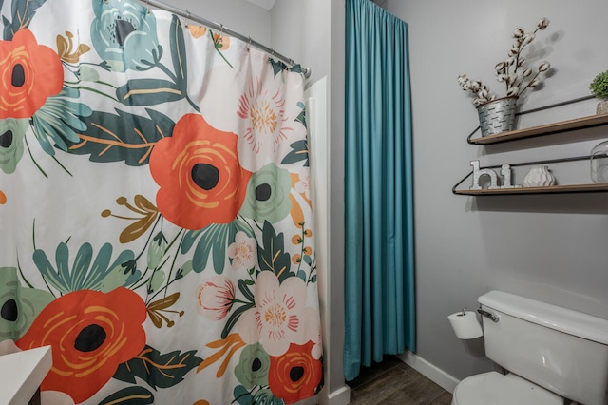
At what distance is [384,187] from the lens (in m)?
1.50

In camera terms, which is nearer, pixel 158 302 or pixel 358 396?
pixel 158 302

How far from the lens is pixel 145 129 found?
0.93 meters

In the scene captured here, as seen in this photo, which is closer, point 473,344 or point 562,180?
point 562,180

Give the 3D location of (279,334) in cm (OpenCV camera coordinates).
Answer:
(-12, 65, 117)

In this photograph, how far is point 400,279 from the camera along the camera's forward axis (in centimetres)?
149

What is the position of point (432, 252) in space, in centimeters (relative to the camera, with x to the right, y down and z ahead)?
(81, 31, 149)

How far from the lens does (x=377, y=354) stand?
1414 mm

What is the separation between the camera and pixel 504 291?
1.19m

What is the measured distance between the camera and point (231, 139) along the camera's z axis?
42.5 inches

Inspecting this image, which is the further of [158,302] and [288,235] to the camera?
[288,235]

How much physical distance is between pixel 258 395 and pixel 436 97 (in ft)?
6.22

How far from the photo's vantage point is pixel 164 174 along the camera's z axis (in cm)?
95

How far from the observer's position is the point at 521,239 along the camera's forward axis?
3.75 feet

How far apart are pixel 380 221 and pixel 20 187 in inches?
60.5

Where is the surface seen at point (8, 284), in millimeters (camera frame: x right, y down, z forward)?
(-937, 260, 750)

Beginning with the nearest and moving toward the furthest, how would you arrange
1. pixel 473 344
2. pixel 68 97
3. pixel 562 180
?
1. pixel 68 97
2. pixel 562 180
3. pixel 473 344

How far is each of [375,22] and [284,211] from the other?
128cm

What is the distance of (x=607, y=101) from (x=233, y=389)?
187cm

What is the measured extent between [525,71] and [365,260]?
114 cm

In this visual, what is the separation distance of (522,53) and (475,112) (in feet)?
0.96

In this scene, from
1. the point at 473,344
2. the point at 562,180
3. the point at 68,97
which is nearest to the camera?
the point at 68,97

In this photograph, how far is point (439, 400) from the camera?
132 centimetres
